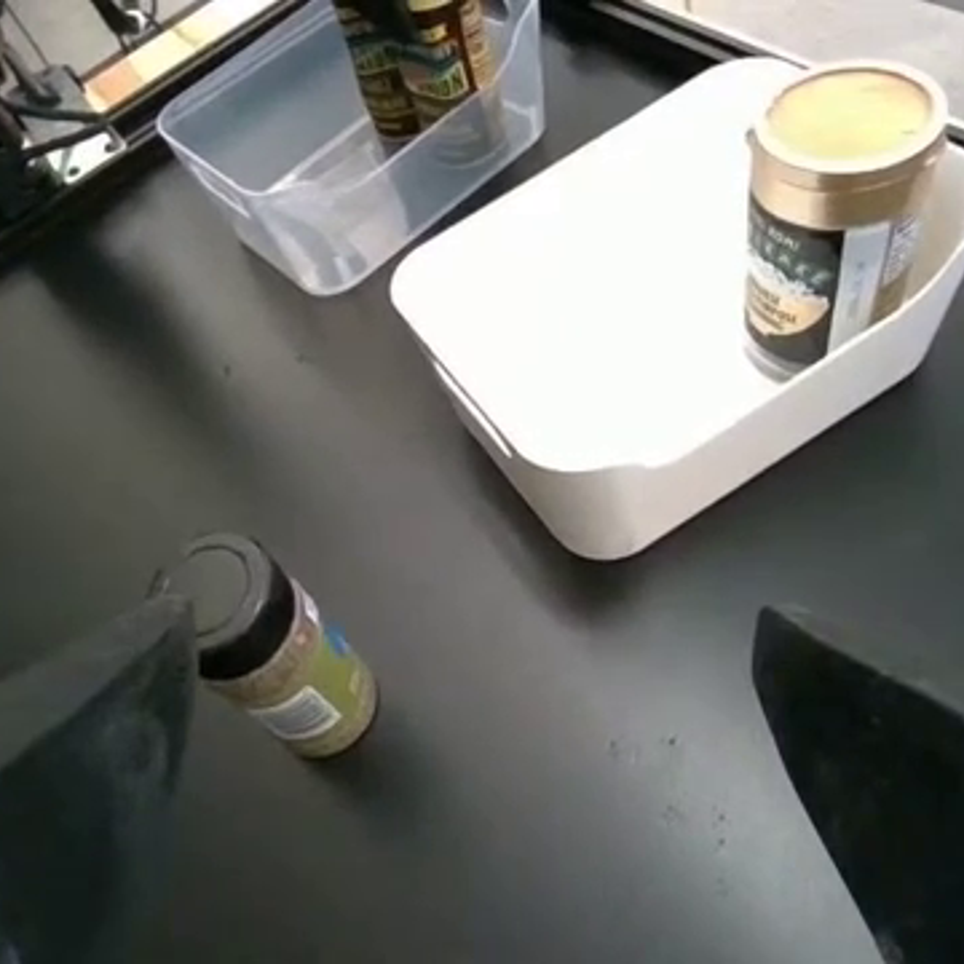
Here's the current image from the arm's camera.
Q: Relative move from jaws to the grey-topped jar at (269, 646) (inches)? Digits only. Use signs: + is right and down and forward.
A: [-2.1, 3.4, 5.6]
